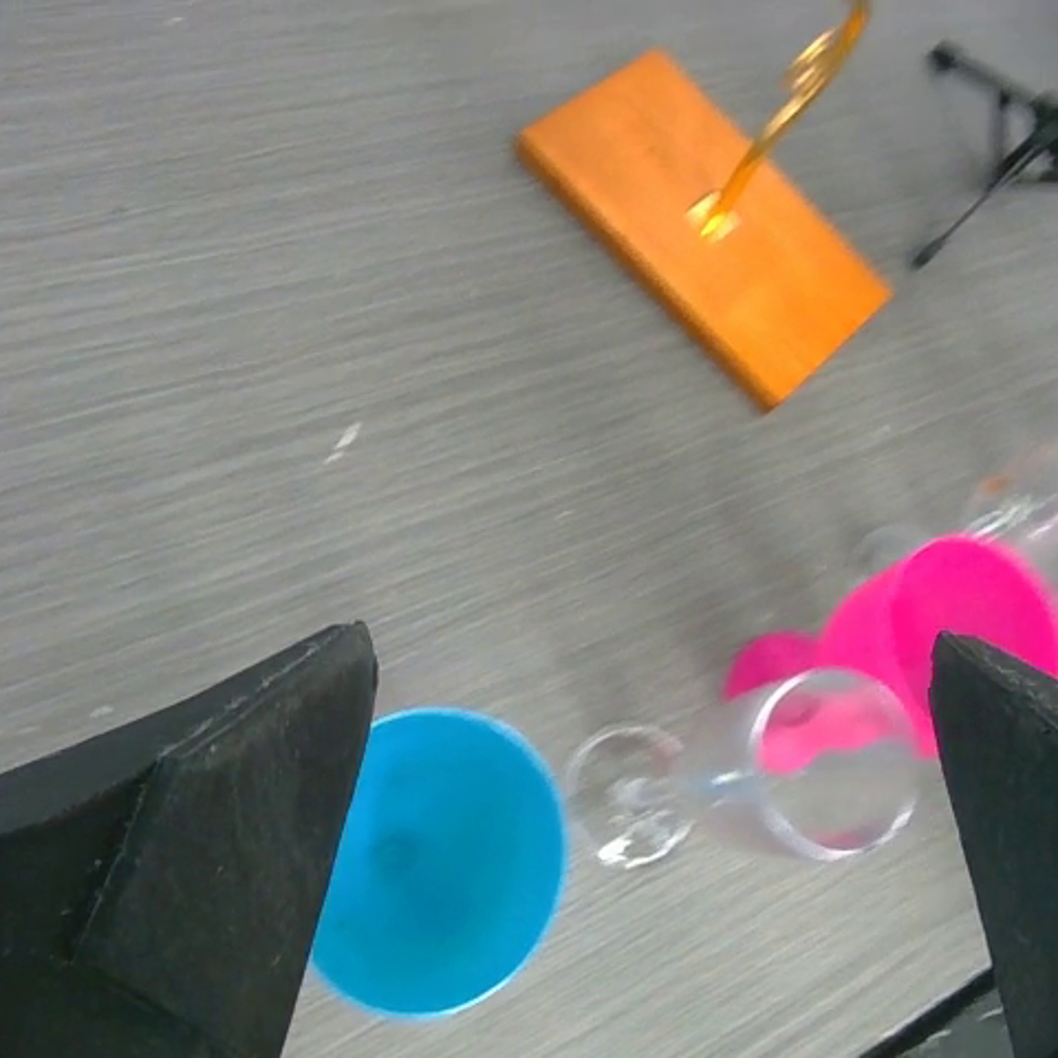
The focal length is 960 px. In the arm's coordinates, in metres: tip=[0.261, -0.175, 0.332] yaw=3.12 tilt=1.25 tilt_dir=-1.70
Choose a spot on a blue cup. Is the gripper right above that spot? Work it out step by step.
Blue cup: at (441, 902)
Going straight down, the gripper lands at: (475, 781)
Offset right in the picture: about -0.002 m
Offset up in the picture: about -0.039 m
Picture right, in the arm's axes = (cos(yaw), sin(yaw)) = (cos(3.12), sin(3.12)) = (-1.000, 0.022)
Picture up, in the arm's axes = (-sin(yaw), cos(yaw)) = (-0.022, -1.000)
Move = offset right * picture right + offset up * picture up = -0.002 * (-1.000, 0.022) + (-0.039) * (-0.022, -1.000) = (0.003, 0.039) m
New position = tip + move = (0.261, -0.175) + (0.003, 0.039) = (0.264, -0.136) m
Length of the move = sqrt(0.003^2 + 0.039^2) = 0.039 m
Lined up (within 0.02 m)? 0.039 >= 0.02, so no
